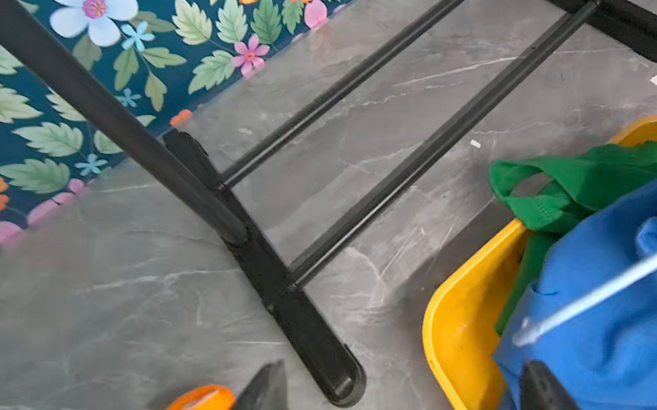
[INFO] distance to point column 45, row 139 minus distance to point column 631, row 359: 31.3 centimeters
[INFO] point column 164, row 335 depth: 53.9 centimeters
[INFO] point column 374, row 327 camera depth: 47.6 centimeters
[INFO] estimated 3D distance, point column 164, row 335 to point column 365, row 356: 21.9 centimeters
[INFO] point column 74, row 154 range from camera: 64.3 centimeters
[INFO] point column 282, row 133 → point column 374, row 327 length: 25.9 centimeters
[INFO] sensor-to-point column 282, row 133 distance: 59.6 centimeters
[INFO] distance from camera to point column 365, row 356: 46.7 centimeters
